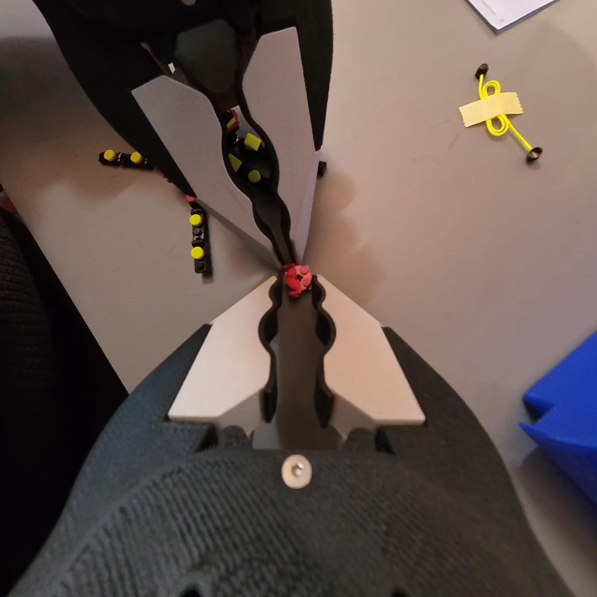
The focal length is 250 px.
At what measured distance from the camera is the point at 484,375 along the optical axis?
13.7cm

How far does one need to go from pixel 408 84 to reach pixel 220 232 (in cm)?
16.5

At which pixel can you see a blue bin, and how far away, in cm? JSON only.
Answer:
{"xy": [568, 420], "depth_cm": 9.6}

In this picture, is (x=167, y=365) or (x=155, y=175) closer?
(x=167, y=365)

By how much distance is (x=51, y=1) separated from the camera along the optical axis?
75 mm

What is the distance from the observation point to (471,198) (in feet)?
0.504

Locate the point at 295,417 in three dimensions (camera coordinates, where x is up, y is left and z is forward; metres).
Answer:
(-0.070, 0.002, 0.147)

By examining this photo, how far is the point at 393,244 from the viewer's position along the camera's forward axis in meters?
0.156

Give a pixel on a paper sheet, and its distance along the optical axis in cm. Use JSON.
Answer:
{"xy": [510, 9], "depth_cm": 16.8}

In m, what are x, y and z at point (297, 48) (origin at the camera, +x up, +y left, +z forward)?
(0.092, 0.000, 0.092)

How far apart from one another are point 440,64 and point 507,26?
0.159 feet

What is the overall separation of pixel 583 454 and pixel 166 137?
0.188 m

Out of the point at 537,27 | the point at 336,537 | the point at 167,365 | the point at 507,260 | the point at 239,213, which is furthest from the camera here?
the point at 537,27

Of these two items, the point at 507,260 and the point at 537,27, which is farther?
the point at 537,27

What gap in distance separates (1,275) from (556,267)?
1.035 feet

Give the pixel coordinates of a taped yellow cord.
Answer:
(491,108)

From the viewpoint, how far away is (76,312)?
7.23 inches

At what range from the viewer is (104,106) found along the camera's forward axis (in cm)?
9.1

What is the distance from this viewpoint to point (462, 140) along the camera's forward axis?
161 mm

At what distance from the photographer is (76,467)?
16.2 cm
